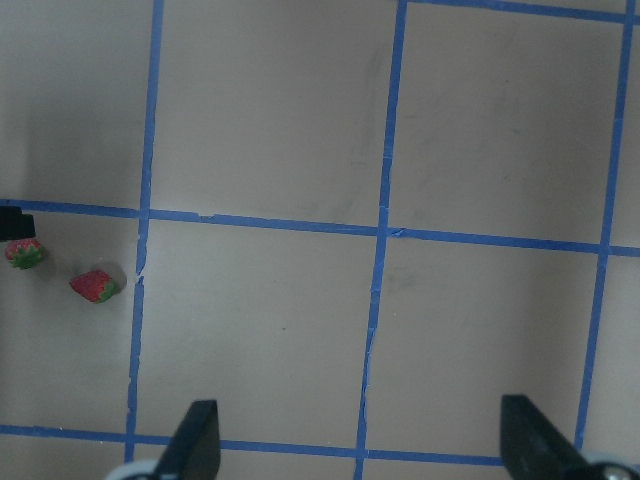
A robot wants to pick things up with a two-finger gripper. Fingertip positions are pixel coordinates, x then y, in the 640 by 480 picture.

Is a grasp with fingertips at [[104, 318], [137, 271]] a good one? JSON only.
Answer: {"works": false, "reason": "slips"}

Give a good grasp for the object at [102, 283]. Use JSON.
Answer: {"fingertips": [[85, 301], [113, 263]]}

